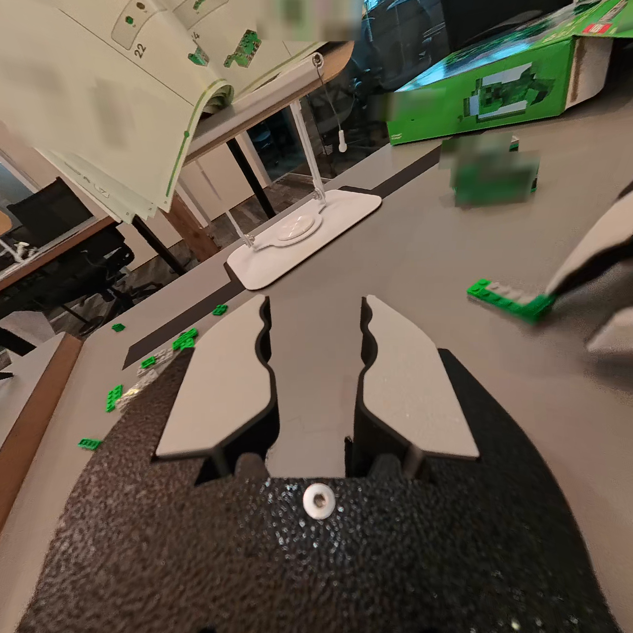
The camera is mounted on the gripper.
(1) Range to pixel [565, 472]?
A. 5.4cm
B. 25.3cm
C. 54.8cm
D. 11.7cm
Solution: D.
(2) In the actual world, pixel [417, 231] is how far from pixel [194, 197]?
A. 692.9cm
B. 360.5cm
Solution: B.
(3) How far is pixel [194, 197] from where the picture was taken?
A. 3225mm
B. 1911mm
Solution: A.
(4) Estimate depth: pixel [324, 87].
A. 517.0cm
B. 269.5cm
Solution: B.
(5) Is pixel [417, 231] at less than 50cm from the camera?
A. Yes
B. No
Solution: A.
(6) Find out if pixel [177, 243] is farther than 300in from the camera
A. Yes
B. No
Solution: B.
